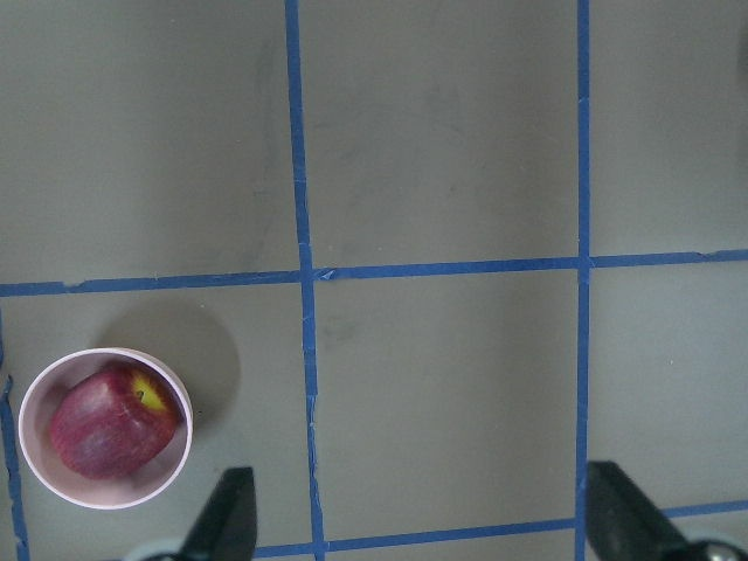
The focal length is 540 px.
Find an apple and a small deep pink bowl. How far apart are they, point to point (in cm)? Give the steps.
Apple: pixel (118, 417), depth ≈ 36.9 cm
Small deep pink bowl: pixel (125, 491), depth ≈ 40.2 cm
Gap in the image plane ≈ 6.4 cm
Depth gap = 40.2 - 36.9 = 3.3 cm
Distance = √(gap in the image plane² + depth gap²) = √(6.4² + 3.3²) = 7.2 cm
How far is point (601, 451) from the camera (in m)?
0.485
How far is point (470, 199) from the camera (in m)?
0.446
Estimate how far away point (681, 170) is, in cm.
46.0
